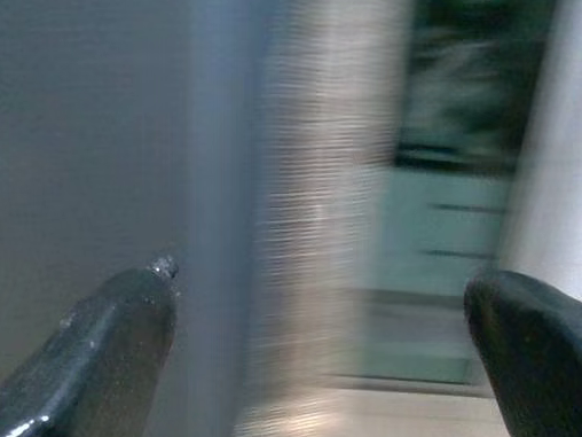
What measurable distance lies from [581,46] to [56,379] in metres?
1.187

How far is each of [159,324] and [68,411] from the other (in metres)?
0.030

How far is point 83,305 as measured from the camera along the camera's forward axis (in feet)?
0.260

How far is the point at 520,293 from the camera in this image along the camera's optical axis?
0.271ft

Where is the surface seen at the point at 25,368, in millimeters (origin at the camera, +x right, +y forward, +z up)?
(-37, 63, -21)

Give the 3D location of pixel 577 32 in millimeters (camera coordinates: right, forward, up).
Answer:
(595, 996, 385)

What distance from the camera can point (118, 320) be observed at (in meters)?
0.071

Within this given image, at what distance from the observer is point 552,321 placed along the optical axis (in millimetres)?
72

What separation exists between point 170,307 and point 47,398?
0.036 m

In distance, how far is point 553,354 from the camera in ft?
0.231

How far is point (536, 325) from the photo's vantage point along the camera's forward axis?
0.075 m

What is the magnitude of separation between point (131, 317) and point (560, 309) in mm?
69

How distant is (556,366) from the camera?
0.070 meters

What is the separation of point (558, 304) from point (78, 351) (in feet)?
0.243

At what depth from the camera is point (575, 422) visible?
0.065m

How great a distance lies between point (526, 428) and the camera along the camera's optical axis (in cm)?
7.7

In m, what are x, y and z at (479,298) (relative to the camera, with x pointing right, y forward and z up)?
(0.038, 0.093, -0.016)
